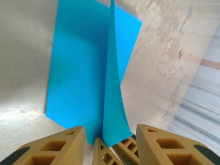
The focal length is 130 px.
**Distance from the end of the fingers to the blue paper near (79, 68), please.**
0.06 m

